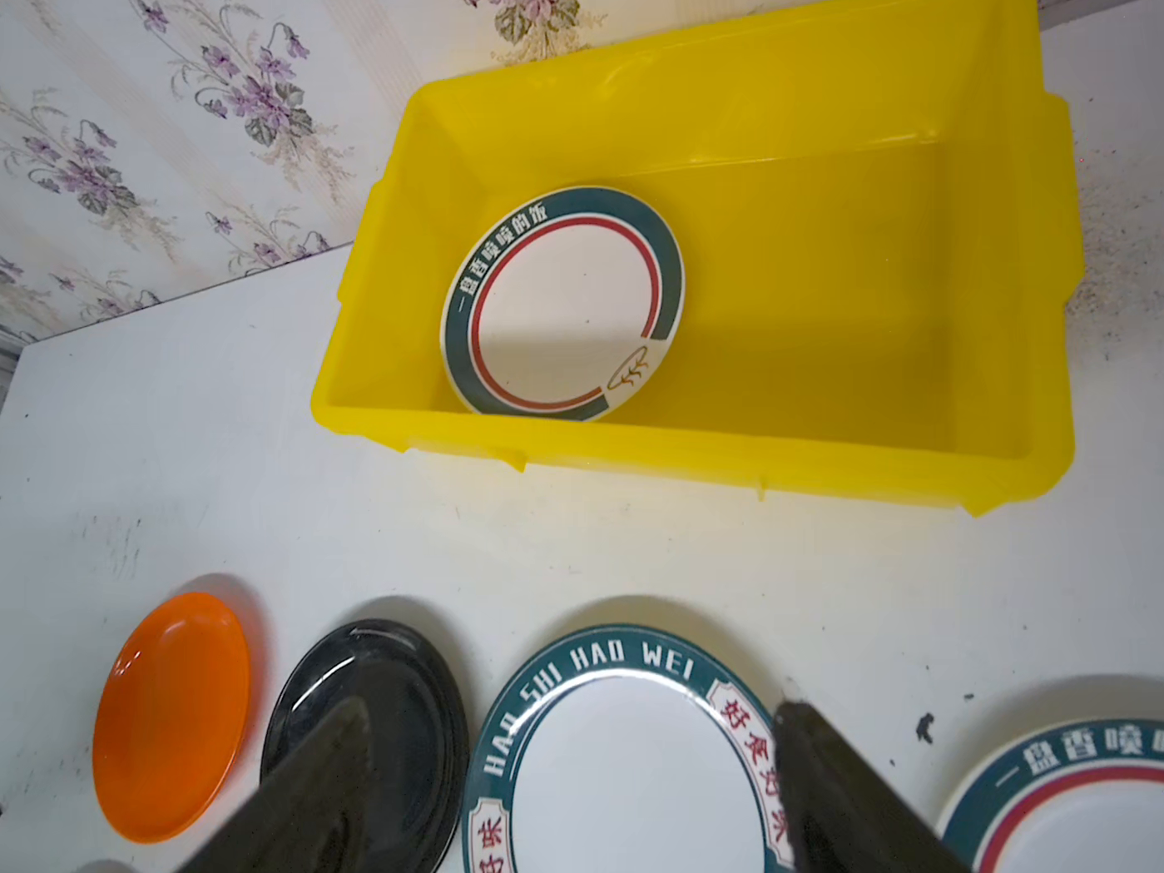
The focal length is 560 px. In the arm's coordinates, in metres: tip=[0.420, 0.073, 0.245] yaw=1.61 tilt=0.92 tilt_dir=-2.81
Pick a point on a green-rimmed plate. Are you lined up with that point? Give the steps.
Green-rimmed plate: at (619, 805)
Going straight down, the gripper lands at: (712, 684)
Error right in the picture ≈ -0.054 m
Error up in the picture ≈ -0.054 m
Picture right, in the arm's axes = (cos(yaw), sin(yaw)) = (cos(1.61), sin(1.61)) = (-0.039, 0.999)
Picture up, in the arm's axes = (-sin(yaw), cos(yaw)) = (-0.999, -0.039)
Move = error right × picture right + error up × picture up = -0.054 × (-0.039, 0.999) + (-0.054) × (-0.999, -0.039) = (0.056, -0.052) m
Goal = tip + move = (0.420, 0.073) + (0.056, -0.052) = (0.476, 0.021) m
Length of the move = √(0.056² + (-0.052)²) = 0.076 m
Lined up (within 0.02 m)? 0.076 ≥ 0.02, so no
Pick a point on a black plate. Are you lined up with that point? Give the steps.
Black plate: at (375, 659)
Going straight down, the gripper lands at: (712, 684)
Error right in the picture ≈ -0.209 m
Error up in the picture ≈ 0.012 m
Picture right, in the arm's axes = (cos(yaw), sin(yaw)) = (cos(1.61), sin(1.61)) = (-0.039, 0.999)
Picture up, in the arm's axes = (-sin(yaw), cos(yaw)) = (-0.999, -0.039)
Move = error right × picture right + error up × picture up = -0.209 × (-0.039, 0.999) + 0.012 × (-0.999, -0.039) = (-0.004, -0.209) m
Goal = tip + move = (0.420, 0.073) + (-0.004, -0.209) = (0.416, -0.136) m
Length of the move = √((-0.004)² + (-0.209)²) = 0.209 m
Lined up (within 0.02 m)? 0.209 ≥ 0.02, so no
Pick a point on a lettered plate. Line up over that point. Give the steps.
Lettered plate: at (564, 302)
Going straight down, the gripper lands at: (712, 684)
Error right in the picture ≈ -0.078 m
Error up in the picture ≈ 0.229 m
Picture right, in the arm's axes = (cos(yaw), sin(yaw)) = (cos(1.61), sin(1.61)) = (-0.039, 0.999)
Picture up, in the arm's axes = (-sin(yaw), cos(yaw)) = (-0.999, -0.039)
Move = error right × picture right + error up × picture up = -0.078 × (-0.039, 0.999) + 0.229 × (-0.999, -0.039) = (-0.226, -0.087) m
Goal = tip + move = (0.420, 0.073) + (-0.226, -0.087) = (0.194, -0.014) m
Length of the move = √((-0.226)² + (-0.087)²) = 0.242 m
Lined up to begin with (within 0.02 m)? 0.242 ≥ 0.02, so no
